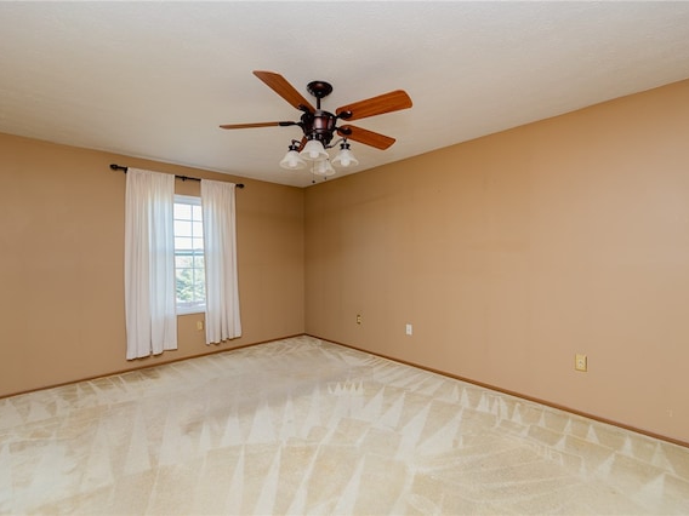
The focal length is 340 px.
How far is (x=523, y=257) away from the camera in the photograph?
120 inches

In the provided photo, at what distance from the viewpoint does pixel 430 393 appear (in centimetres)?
314

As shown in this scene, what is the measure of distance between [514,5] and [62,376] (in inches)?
185

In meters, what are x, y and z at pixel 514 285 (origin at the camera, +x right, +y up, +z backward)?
(1.55, -0.25, -3.10)

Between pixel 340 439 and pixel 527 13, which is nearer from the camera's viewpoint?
pixel 527 13

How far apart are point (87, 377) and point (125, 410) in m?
1.11

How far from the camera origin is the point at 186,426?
2551 millimetres

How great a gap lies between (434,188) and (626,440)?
261 cm

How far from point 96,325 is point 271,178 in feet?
9.02

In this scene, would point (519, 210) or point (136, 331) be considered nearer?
point (519, 210)

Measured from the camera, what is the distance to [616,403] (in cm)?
252

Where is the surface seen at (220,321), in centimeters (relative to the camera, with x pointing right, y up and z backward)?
(-163, -84, -449)

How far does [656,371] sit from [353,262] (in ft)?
10.4

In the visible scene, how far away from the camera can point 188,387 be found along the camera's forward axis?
3.35m

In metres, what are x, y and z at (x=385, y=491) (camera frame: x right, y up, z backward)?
(0.22, -1.26, -1.84)

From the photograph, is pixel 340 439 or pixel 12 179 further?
pixel 12 179

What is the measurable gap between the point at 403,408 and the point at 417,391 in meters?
0.40

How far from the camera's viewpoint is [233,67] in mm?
2100

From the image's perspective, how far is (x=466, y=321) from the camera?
3445 millimetres

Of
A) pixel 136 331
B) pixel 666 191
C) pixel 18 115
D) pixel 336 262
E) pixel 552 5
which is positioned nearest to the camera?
pixel 552 5

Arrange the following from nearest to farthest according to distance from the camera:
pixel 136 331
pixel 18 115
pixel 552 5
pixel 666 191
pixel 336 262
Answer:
pixel 552 5 < pixel 666 191 < pixel 18 115 < pixel 136 331 < pixel 336 262

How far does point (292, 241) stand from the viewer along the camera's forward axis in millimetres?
5386

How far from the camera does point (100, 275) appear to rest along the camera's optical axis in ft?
12.0
